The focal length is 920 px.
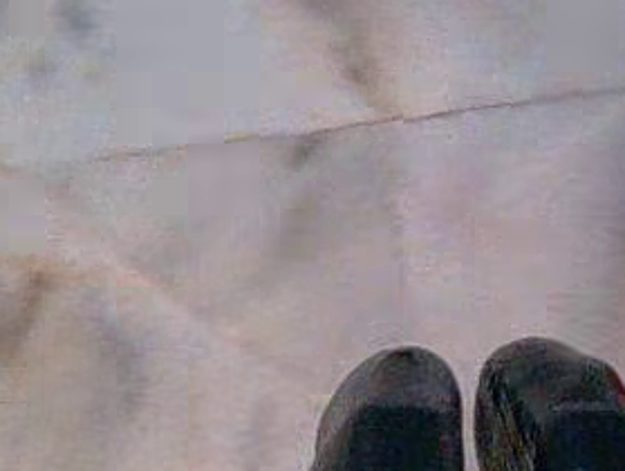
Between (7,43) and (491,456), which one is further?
(7,43)

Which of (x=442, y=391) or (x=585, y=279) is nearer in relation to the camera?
(x=442, y=391)

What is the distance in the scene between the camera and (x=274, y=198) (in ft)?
2.309

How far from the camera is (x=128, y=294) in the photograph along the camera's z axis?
72.2 centimetres

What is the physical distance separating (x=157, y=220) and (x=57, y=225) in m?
0.090

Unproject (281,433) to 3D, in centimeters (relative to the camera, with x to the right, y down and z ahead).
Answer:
(-2.3, 14.7, 66.4)

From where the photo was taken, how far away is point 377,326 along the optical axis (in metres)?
0.661

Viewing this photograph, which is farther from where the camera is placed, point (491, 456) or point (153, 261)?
point (153, 261)

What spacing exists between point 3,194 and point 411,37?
14.20 inches

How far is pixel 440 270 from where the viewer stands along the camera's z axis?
0.658 meters

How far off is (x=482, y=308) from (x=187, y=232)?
0.779 feet

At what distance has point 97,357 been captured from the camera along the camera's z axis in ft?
2.354

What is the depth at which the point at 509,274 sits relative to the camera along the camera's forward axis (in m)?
0.645

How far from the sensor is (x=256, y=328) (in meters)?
0.685

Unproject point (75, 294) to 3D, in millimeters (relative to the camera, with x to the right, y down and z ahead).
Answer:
(-186, 49, 737)

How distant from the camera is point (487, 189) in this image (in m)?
0.663

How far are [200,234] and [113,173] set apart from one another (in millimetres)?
95

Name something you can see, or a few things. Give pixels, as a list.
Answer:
- marble floor (135, 124)
